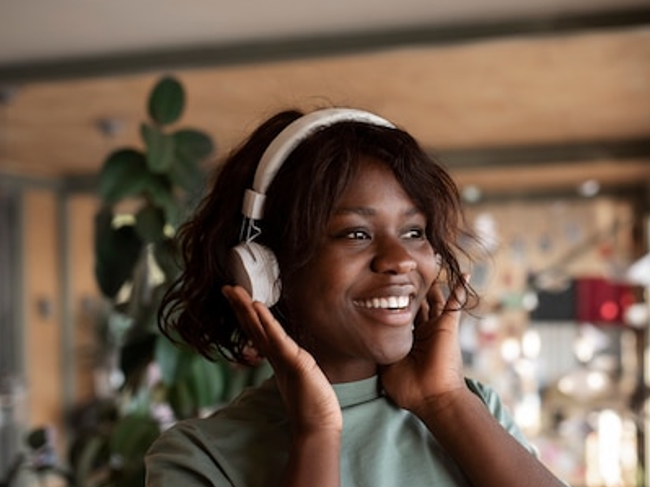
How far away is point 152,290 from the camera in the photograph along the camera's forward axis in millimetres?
2099

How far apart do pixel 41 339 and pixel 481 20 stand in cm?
535

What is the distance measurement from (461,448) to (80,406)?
668cm

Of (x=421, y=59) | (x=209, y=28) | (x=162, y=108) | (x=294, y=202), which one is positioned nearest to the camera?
(x=294, y=202)

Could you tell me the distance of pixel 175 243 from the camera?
3.77ft

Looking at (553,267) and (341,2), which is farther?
(553,267)

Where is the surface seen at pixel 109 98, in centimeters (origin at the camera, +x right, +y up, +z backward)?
(-102, 69, -387)

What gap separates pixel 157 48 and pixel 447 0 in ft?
3.41

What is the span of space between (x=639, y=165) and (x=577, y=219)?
1.31 m

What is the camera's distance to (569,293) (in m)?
6.70

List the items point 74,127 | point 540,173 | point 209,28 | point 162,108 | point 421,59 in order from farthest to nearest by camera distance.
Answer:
point 540,173 → point 74,127 → point 421,59 → point 209,28 → point 162,108

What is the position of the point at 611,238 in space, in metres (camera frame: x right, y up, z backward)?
(2.49, 0.04, -6.68)

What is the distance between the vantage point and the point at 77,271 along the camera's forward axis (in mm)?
7052

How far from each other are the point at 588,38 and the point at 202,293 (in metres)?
2.31

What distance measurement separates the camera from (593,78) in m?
3.45

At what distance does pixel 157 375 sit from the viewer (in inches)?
89.0

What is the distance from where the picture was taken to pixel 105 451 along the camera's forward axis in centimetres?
219

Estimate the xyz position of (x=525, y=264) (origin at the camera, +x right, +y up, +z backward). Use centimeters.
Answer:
(178, -19, -688)

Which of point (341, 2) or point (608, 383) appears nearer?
point (341, 2)

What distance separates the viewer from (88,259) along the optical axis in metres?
7.28

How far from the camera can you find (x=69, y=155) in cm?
575

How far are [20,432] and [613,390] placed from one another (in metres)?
4.88

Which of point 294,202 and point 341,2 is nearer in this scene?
point 294,202
